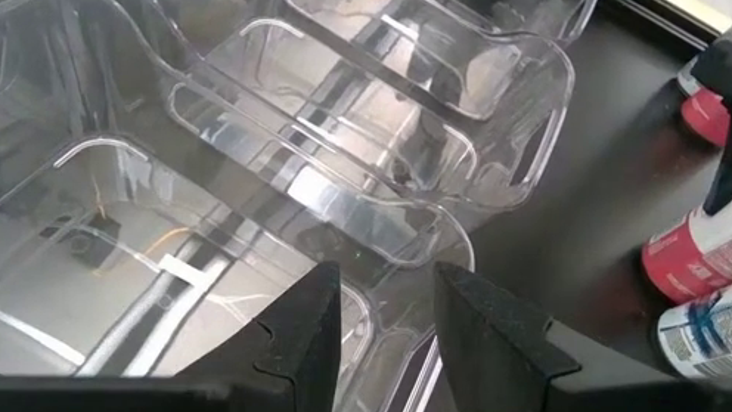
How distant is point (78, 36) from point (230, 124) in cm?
11.9

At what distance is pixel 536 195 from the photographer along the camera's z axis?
415 millimetres

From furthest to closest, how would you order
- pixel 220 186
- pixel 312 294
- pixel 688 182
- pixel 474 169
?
pixel 688 182 → pixel 474 169 → pixel 220 186 → pixel 312 294

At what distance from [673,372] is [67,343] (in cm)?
40.9

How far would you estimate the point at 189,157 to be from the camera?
0.330 meters

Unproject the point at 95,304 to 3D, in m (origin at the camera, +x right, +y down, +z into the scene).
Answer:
(-0.154, 0.056, 0.265)

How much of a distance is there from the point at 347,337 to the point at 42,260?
0.187 meters

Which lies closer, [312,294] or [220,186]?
[312,294]

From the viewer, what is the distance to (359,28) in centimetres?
45.3

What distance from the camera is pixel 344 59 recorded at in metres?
0.425

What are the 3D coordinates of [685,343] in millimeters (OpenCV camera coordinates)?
(228, 98, 348)

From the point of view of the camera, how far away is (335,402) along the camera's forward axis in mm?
282

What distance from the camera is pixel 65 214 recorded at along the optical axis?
28.4 centimetres

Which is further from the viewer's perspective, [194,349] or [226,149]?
[226,149]

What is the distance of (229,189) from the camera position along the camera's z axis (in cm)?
32.7

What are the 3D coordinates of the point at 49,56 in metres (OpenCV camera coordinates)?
(-0.175, -0.083, 0.255)

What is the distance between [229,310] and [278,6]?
287 millimetres

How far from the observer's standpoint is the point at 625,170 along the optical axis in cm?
46.8

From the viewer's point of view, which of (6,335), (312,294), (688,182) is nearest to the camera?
(312,294)

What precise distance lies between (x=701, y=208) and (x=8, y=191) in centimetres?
47.8

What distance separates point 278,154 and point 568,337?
0.999ft

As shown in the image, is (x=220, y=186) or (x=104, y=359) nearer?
(x=104, y=359)

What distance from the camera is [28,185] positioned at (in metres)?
0.285
